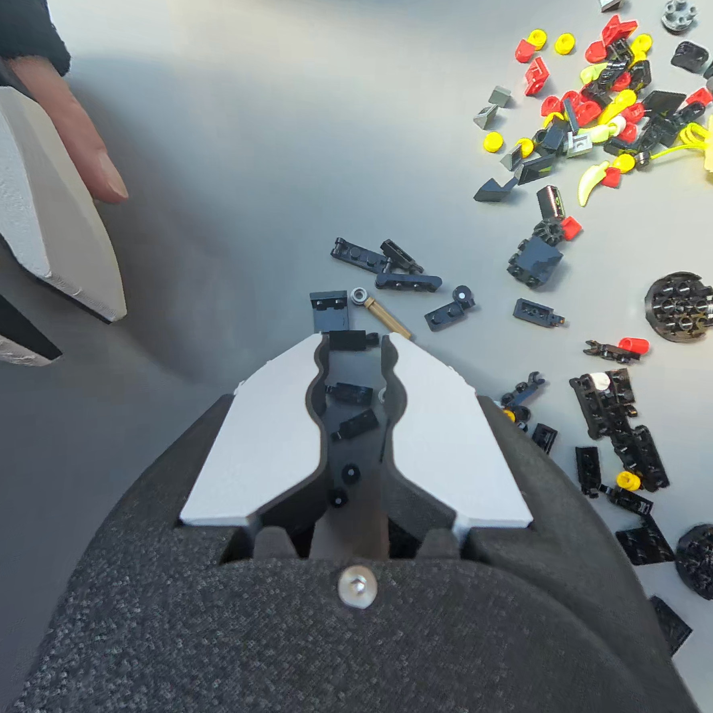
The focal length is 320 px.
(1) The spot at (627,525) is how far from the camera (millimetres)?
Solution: approx. 144 mm
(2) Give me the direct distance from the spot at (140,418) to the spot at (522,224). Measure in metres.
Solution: approx. 0.195 m
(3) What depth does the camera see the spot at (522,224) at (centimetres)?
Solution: approx. 15.4 cm
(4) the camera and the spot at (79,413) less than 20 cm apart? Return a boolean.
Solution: true
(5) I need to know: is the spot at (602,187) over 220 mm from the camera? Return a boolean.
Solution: false
